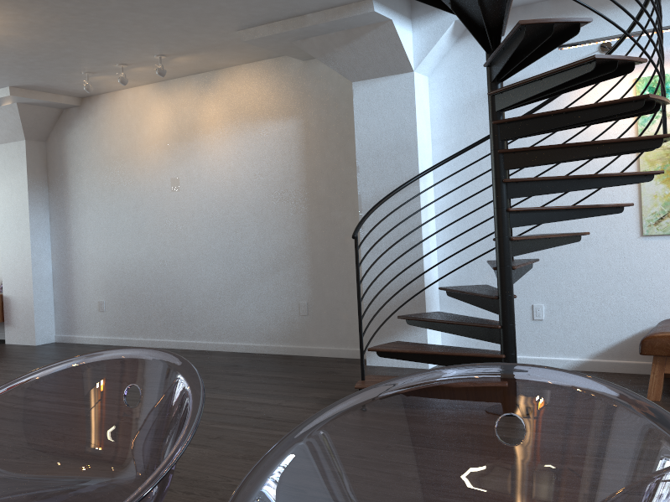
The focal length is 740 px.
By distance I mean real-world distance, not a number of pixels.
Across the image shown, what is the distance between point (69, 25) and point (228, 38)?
1381mm

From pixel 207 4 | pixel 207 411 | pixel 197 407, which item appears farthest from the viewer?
pixel 207 4

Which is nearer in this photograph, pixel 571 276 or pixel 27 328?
pixel 571 276

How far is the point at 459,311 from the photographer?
6558 millimetres

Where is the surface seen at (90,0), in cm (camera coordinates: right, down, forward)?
(-178, -183, 533)

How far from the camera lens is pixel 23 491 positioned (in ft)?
3.94

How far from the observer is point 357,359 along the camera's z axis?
23.0ft

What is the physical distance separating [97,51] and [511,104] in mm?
4037

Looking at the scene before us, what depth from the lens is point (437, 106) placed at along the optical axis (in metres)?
6.57

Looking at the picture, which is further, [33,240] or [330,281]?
[33,240]

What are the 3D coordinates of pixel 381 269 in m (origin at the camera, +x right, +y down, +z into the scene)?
(0.40, 0.16, 6.59)

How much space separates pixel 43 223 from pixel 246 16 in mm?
4621

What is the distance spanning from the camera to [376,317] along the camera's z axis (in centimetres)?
663

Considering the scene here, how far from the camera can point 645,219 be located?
5.77 meters

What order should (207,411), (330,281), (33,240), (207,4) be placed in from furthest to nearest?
(33,240)
(330,281)
(207,4)
(207,411)

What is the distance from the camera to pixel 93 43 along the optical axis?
21.3 ft

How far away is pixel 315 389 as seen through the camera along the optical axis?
5767 mm

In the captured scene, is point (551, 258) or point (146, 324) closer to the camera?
point (551, 258)

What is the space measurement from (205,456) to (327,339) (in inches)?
127

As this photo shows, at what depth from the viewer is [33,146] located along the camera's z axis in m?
9.08

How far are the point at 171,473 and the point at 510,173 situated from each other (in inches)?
221

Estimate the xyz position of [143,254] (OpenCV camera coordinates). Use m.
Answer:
(-2.20, 0.04, 8.45)

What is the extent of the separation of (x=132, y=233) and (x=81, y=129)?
1516 millimetres
